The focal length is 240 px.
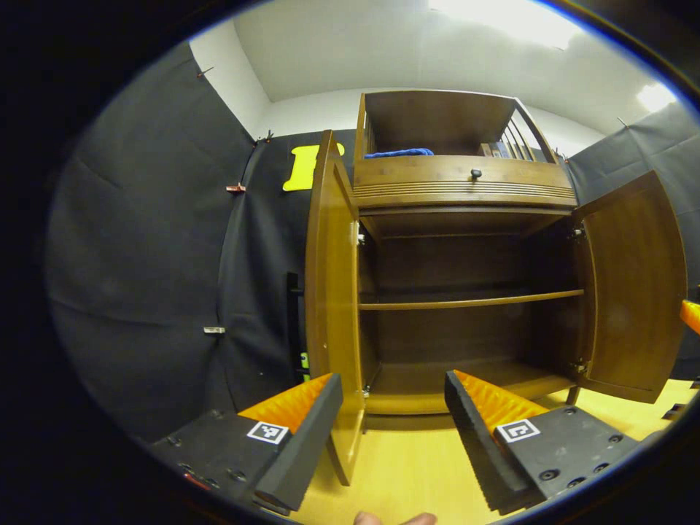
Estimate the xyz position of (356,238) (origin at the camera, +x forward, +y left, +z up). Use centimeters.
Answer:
(47.7, -1.4, 5.5)

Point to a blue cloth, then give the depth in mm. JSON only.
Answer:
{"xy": [405, 152], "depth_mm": 544}

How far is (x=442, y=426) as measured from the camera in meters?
0.418

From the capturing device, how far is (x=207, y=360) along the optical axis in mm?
749

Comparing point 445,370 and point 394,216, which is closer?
point 394,216

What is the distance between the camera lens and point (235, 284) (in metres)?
0.946

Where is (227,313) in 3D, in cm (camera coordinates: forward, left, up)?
(89.8, 54.5, -24.1)

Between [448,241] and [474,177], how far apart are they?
0.413 metres

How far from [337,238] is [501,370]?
2.331 feet

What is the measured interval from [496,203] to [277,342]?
985 mm

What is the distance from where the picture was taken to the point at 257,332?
3.064 feet

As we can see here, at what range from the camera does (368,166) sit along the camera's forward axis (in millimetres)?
523

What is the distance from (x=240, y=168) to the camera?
1.025 m

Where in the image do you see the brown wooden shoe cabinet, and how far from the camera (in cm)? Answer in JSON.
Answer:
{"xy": [464, 191], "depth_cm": 44.6}

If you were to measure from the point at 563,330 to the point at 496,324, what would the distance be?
0.328 meters

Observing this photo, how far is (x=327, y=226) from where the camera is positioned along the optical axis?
0.242 metres

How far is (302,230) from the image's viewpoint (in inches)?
39.73

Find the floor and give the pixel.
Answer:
(406,474)

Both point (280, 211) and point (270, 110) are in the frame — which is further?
point (270, 110)

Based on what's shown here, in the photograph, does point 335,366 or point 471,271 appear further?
point 471,271
